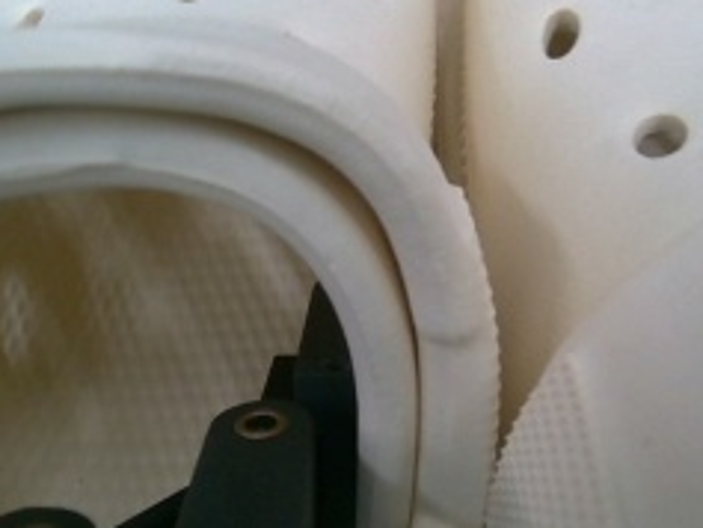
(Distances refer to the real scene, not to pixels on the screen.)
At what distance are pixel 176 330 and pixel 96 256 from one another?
0.082ft

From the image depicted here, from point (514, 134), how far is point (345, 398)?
48 millimetres

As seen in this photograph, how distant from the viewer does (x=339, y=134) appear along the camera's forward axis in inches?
2.77

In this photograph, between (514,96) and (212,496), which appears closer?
(212,496)

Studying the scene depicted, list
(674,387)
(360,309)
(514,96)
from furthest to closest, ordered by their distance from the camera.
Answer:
(514,96)
(360,309)
(674,387)

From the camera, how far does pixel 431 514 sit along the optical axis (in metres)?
0.077

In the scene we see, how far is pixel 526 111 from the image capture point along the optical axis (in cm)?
9.7

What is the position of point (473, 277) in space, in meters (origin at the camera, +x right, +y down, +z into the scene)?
(0.014, 0.002, 0.075)

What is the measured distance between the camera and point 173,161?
0.072 m

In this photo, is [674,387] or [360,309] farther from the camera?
[360,309]

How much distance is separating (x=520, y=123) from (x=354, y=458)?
0.055 meters

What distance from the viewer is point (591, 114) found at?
88 millimetres

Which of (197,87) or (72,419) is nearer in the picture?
(197,87)

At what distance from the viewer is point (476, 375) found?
75 mm

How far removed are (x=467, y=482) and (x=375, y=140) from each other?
0.136ft

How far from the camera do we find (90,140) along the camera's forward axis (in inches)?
2.80

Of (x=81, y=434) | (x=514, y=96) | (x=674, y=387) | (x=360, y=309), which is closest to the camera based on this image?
(x=674, y=387)

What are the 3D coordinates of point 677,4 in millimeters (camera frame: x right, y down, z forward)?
(46, -37, 90)

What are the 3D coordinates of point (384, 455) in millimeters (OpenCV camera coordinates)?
(4, 23, 77)

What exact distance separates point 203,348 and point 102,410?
1.05 inches

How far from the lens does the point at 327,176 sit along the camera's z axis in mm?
74

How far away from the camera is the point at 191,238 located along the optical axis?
0.501 ft

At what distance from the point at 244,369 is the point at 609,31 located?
0.336 feet
